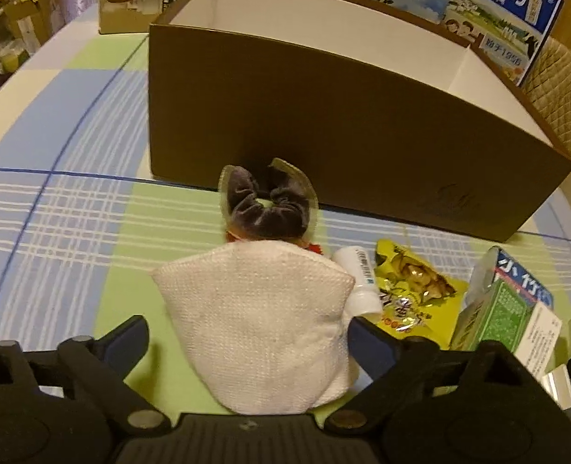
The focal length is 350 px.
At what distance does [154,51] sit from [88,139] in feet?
0.47

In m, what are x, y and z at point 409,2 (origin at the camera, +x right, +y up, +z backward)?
(0.207, 0.359, -0.432)

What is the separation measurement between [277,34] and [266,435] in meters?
0.42

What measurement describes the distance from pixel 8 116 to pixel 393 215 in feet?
1.24

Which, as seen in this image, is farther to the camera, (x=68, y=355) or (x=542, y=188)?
(x=542, y=188)

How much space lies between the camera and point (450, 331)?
21.2 cm

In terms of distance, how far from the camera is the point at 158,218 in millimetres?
228

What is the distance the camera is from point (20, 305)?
0.531ft

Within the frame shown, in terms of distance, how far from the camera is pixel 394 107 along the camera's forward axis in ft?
0.62

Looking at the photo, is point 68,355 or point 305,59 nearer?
point 68,355

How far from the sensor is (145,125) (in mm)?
282

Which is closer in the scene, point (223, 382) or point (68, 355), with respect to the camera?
point (68, 355)

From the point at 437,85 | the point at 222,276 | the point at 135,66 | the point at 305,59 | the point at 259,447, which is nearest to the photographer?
the point at 259,447

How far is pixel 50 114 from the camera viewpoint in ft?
0.86

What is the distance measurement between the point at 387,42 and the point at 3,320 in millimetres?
477

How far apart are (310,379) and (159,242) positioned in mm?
134

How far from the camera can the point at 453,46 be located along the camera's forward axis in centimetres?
37.4

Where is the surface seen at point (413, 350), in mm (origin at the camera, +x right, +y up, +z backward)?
(38, -34, -91)

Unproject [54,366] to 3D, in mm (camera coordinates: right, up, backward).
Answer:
(-61, -37, -72)

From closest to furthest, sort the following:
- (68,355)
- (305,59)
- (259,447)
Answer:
(259,447) < (68,355) < (305,59)

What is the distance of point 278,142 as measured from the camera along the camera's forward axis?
21.0 centimetres

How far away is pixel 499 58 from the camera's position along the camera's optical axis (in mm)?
494

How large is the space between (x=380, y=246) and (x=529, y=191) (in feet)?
0.50
